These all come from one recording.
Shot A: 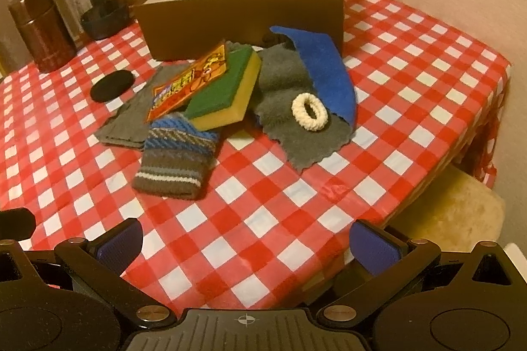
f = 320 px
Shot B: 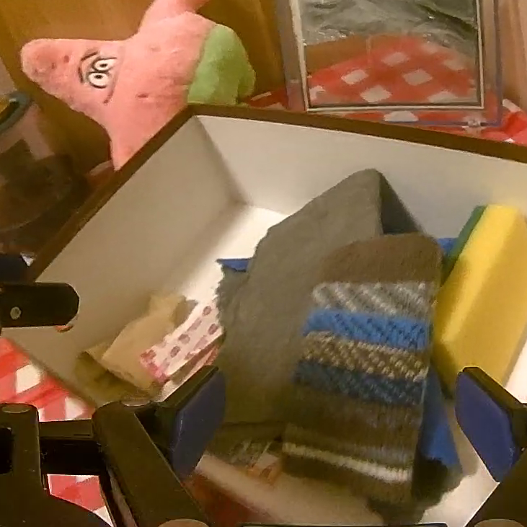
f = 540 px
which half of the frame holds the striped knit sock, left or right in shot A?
Left.
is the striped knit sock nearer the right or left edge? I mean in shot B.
Right.
